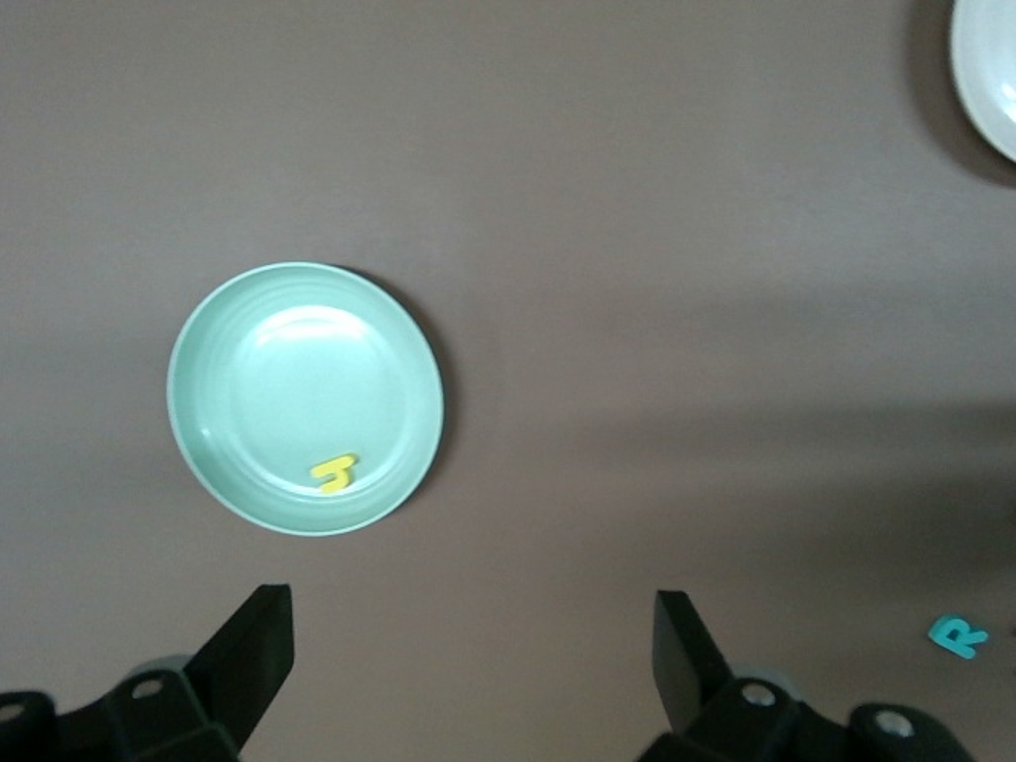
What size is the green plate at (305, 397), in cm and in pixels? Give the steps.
Actual size ≈ 20.0 cm
Edges: (167, 398), (442, 398)
Size in the image = 442 - 167 = 275 px
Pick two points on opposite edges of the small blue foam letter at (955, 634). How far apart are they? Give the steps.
Actual size ≈ 3.2 cm
Edges: (935, 623), (974, 645)
Size in the image = √((974 - 935)² + (645 - 623)²) = 45 px
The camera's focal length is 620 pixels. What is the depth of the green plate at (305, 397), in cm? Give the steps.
Distance = focal length × actual size / size in the image = 620 × 20.0 / 275 = 45.1 cm
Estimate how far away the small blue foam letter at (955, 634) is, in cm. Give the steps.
Distance = focal length × actual size / size in the image = 620 × 3.2 / 45 = 44.1 cm
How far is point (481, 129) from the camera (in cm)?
42.8
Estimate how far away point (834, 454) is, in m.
0.456
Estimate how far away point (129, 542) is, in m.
0.492
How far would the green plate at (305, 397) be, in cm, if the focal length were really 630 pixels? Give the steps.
Distance = focal length × actual size / size in the image = 630 × 20.0 / 275 = 45.8 cm
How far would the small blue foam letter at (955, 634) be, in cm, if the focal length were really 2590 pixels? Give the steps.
Distance = focal length × actual size / size in the image = 2590 × 3.2 / 45 = 184.2 cm
